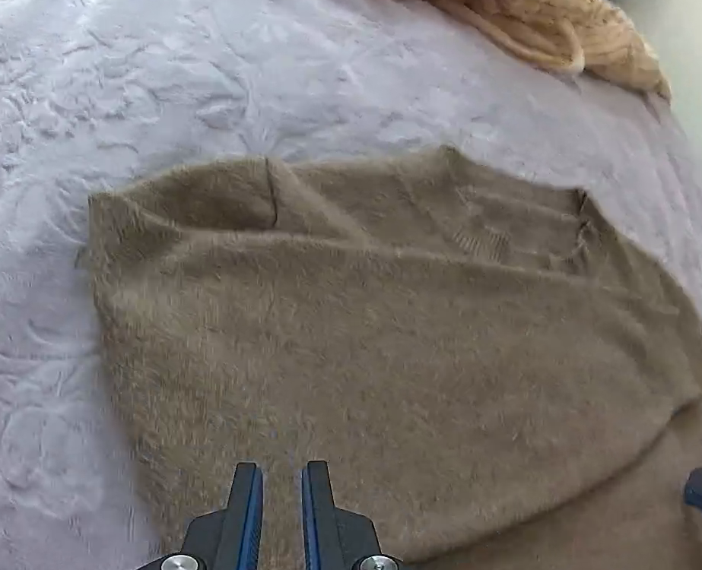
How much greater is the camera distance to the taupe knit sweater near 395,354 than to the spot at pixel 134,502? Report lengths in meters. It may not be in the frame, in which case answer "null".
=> About 0.063 metres.
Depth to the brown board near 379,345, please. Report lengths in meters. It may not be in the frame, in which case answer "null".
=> null
